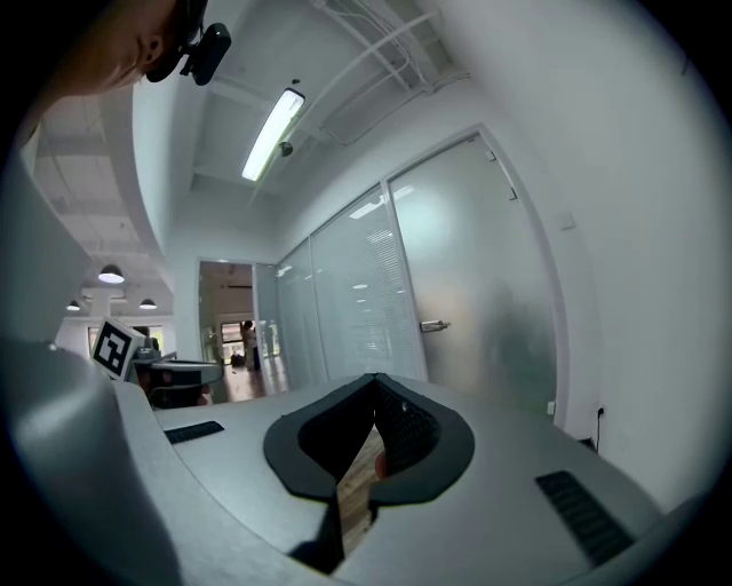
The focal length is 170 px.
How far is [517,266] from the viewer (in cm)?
95.4

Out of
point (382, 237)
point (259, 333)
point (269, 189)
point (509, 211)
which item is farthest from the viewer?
point (269, 189)

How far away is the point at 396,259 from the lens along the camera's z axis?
147.3cm

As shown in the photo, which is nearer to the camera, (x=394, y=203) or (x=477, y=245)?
(x=477, y=245)

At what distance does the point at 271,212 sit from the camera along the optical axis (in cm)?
317.0

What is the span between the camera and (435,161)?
4.501 ft

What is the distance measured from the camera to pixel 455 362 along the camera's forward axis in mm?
1132

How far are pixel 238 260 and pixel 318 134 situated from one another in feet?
8.063

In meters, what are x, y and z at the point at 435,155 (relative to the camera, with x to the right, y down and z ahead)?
(0.652, -1.313, 1.373)

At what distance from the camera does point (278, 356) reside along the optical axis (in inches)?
91.34

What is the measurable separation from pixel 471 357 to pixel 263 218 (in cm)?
392.3

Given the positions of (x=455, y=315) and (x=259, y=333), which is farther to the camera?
(x=259, y=333)

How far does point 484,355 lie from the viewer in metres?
1.024

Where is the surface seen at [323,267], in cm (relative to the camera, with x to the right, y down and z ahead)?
(-54.6, -27.3, 204.4)

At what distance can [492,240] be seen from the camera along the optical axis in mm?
1070

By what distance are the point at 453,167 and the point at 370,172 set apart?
3.213 feet

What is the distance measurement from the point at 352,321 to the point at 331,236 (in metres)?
1.063
